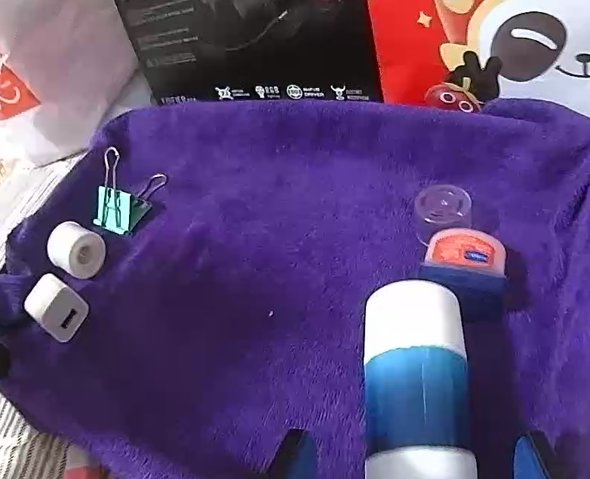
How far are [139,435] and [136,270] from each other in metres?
0.10

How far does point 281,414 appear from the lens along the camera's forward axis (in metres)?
0.18

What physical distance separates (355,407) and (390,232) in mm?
90

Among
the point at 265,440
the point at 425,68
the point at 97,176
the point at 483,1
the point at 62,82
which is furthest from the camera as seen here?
the point at 62,82

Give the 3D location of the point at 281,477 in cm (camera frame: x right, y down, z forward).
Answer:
(-0.5, 4.9, 8.9)

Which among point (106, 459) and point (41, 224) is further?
point (41, 224)

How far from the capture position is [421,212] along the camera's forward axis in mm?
204

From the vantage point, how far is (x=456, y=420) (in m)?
0.12

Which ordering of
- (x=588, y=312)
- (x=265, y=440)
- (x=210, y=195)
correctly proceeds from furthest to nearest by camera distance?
(x=210, y=195), (x=265, y=440), (x=588, y=312)

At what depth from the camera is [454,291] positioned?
0.17m

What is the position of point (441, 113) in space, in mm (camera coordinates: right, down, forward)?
(71, -67, 224)

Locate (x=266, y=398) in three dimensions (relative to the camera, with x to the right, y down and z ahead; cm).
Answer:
(-1.3, 6.4, 18.3)

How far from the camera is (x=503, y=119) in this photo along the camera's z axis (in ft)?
0.68

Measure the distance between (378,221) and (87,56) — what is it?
0.29 metres

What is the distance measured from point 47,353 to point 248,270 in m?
0.14

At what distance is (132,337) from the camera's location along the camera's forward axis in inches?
9.04

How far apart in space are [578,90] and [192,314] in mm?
223

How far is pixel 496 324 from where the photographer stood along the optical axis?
17.3 cm

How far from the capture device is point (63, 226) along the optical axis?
0.895 feet

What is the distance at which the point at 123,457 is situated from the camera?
0.15 meters

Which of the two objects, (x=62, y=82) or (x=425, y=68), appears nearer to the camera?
(x=425, y=68)

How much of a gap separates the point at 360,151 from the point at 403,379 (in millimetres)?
151

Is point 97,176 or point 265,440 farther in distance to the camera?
point 97,176
